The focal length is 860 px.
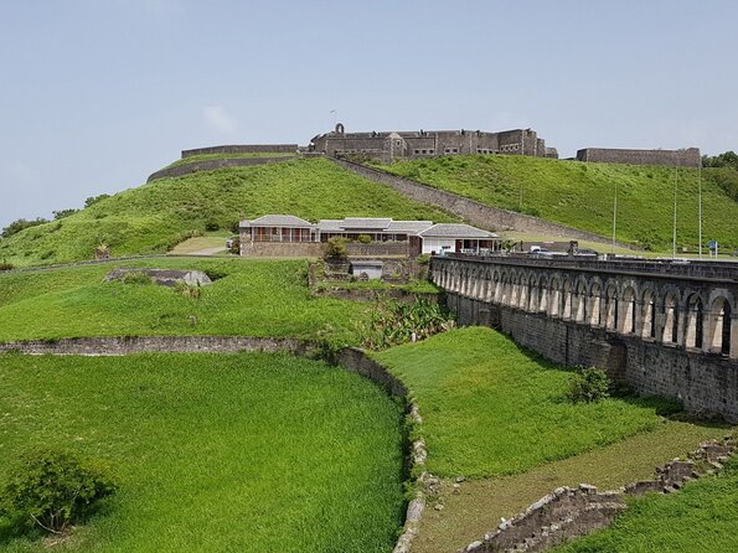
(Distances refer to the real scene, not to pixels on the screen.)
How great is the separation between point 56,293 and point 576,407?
1811 inches

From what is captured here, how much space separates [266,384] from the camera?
4093 cm

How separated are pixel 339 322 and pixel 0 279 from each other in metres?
35.1

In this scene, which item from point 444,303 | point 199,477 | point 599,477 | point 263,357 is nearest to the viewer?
point 599,477

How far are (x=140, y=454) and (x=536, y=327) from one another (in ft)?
55.0

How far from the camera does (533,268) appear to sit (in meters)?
37.6

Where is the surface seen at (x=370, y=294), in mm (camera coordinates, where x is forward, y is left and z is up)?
(56257, -79, -1181)

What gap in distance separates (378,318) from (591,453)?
29.4 meters

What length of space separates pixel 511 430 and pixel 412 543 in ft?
23.2

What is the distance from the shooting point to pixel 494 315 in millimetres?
42626

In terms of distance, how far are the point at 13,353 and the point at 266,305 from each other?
15.5 meters

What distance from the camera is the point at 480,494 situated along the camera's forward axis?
71.0 feet

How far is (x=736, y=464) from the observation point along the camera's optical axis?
17.4 metres

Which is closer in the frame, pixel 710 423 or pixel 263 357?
pixel 710 423

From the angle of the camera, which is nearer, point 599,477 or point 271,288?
point 599,477

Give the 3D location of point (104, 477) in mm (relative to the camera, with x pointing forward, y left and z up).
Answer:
(27240, 8428, -6430)

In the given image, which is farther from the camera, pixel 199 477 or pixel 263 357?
pixel 263 357

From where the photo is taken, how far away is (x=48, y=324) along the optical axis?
170 feet

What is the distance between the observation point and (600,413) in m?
25.2

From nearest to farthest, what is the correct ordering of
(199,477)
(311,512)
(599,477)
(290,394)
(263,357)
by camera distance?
(599,477) → (311,512) → (199,477) → (290,394) → (263,357)

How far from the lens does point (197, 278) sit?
6382 centimetres

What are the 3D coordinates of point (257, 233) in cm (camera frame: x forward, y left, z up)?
(7474, 975, 373)

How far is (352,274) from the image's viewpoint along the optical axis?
2559 inches
